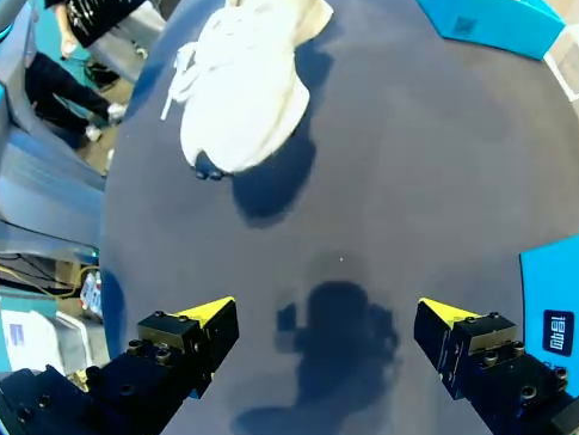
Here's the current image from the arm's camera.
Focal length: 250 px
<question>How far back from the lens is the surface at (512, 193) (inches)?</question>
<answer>approximately 9.6 inches</answer>
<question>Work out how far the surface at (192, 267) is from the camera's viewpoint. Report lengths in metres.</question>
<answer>approximately 0.306 metres</answer>
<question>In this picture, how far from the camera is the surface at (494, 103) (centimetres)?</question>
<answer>approximately 27.4 centimetres</answer>
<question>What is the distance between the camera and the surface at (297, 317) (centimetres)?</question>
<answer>approximately 26.9 centimetres</answer>
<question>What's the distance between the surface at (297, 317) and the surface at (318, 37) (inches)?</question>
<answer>approximately 17.3 inches</answer>
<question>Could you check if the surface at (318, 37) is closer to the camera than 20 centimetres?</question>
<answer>no</answer>
